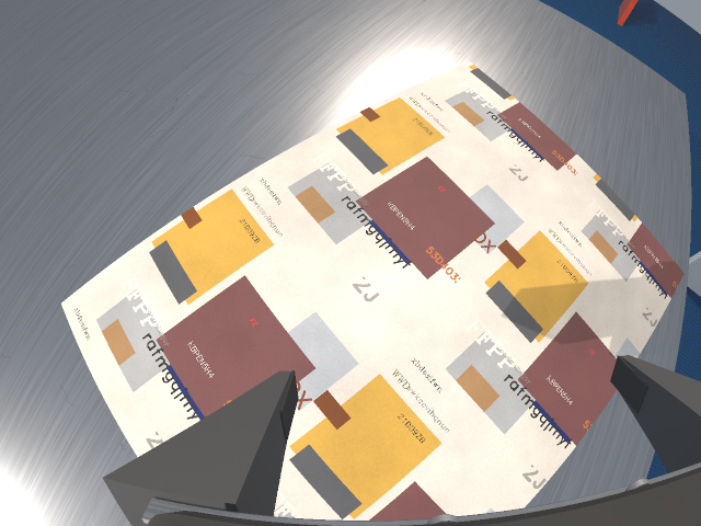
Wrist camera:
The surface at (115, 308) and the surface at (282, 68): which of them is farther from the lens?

The surface at (282, 68).

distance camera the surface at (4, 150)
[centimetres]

Approximately 20.2 cm.

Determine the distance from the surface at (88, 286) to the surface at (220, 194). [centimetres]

Approximately 8.3 cm.

